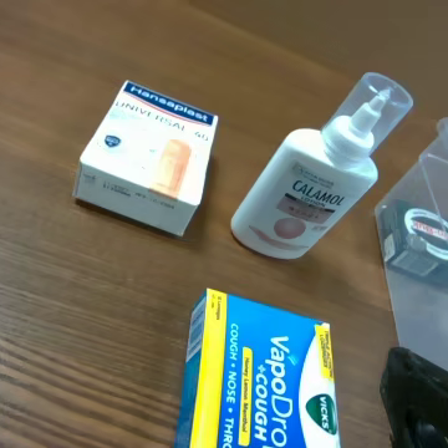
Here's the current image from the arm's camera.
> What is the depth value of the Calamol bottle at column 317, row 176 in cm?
23.9 cm.
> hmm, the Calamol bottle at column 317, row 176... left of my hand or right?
Right.
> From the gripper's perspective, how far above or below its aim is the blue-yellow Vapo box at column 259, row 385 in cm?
Down 8.9 cm.
